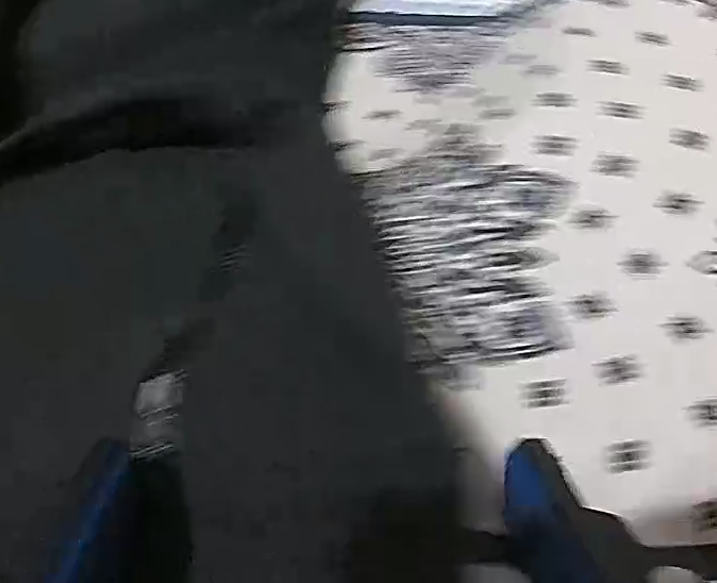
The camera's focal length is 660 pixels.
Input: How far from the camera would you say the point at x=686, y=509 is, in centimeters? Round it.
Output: 11
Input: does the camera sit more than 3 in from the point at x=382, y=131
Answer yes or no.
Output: Yes
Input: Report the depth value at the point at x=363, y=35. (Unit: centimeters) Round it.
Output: 25
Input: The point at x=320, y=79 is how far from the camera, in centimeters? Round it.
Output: 22
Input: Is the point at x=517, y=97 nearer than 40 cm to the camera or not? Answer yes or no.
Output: Yes
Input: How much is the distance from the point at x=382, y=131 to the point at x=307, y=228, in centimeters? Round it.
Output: 5
